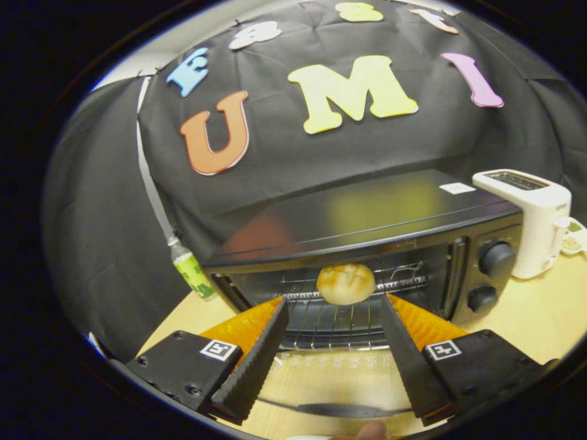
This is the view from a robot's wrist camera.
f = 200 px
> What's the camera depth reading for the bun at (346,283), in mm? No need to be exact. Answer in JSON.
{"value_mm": 204}
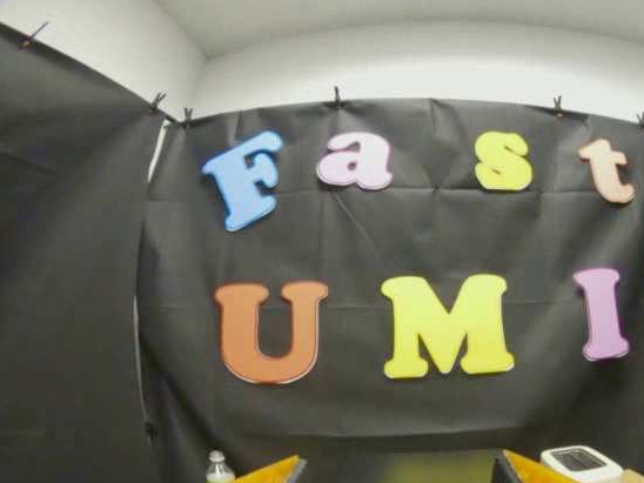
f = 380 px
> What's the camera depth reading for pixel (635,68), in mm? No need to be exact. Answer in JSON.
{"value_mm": 1444}
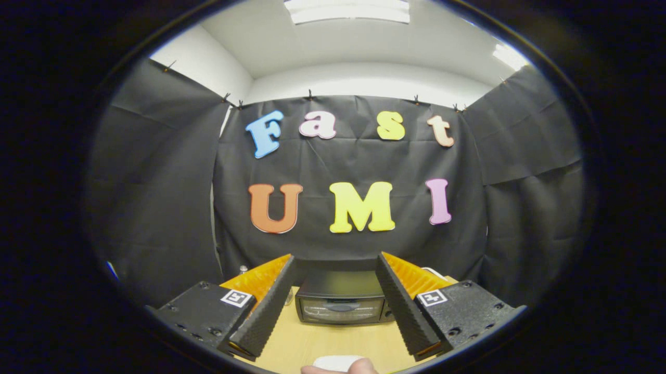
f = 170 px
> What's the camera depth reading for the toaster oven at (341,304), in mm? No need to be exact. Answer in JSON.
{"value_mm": 398}
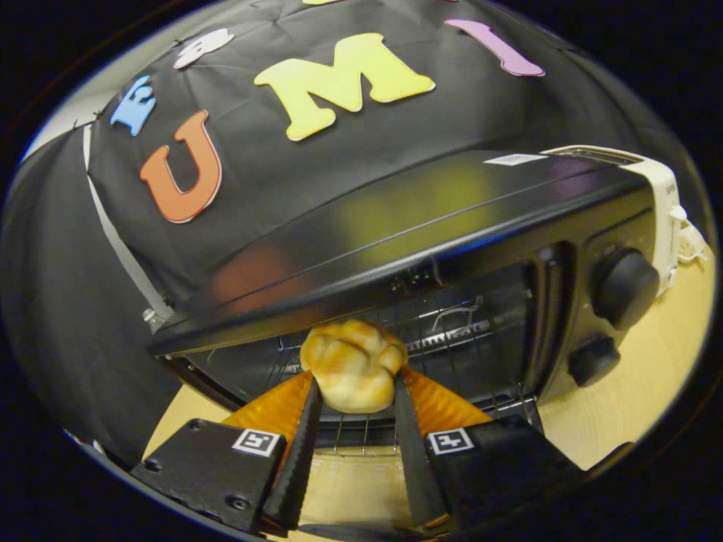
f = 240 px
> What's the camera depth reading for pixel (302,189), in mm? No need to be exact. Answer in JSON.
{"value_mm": 489}
